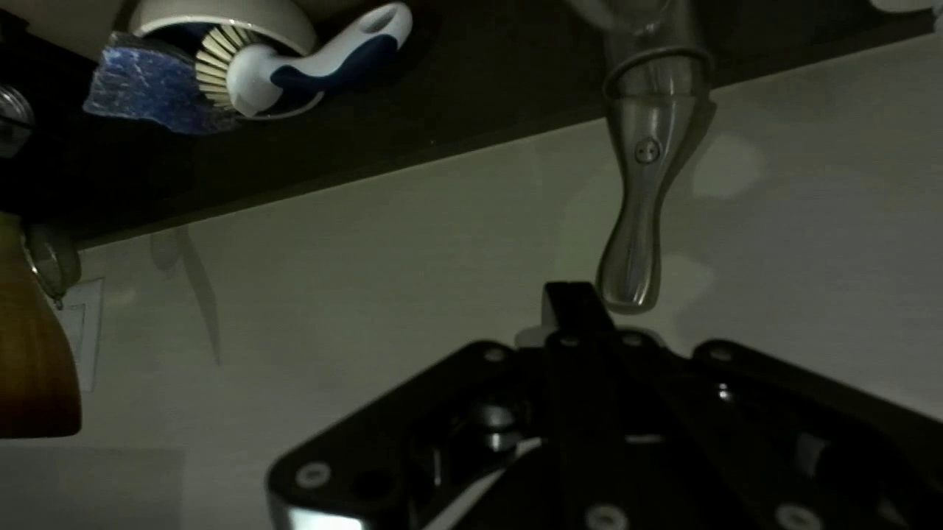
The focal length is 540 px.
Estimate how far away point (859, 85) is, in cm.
30.6
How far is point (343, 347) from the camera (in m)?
0.433
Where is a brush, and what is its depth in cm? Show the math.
Pixel: (270, 85)
Edges: (196, 78), (396, 51)
Span in pixels = √((396 − 196)² + (78 − 51)²) = 202 px
Actual span ≈ 14.1 cm
Depth = focal length × actual span ÷ span in pixels = 540 × 14.1 ÷ 202 = 37.7 cm
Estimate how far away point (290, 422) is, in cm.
44.3
